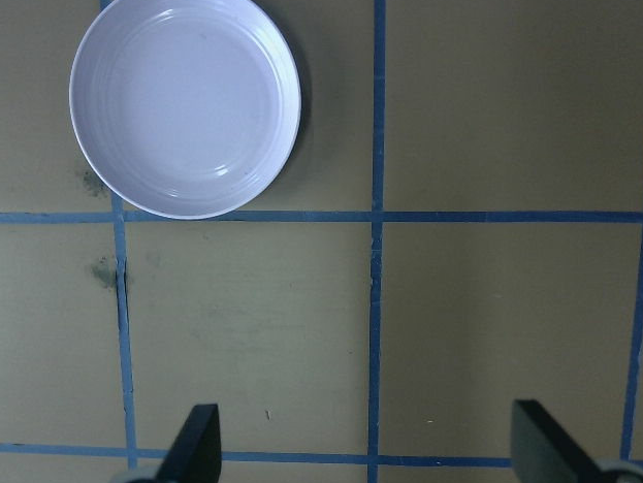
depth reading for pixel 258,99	42.1cm
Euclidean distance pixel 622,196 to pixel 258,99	33.2cm
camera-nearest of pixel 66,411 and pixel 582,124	pixel 582,124
